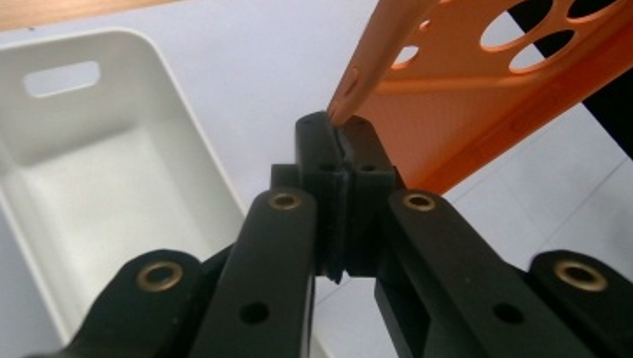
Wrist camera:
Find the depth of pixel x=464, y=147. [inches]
About 7.2 in from the camera.
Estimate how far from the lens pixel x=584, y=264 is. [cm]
Depth: 6.6 cm.
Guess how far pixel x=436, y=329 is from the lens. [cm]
6.1 cm, roughly.
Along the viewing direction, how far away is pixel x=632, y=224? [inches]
The camera is 19.3 in from pixel x=632, y=224.
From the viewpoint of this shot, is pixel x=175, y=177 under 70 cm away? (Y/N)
Y
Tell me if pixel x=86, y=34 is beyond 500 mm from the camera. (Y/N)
N
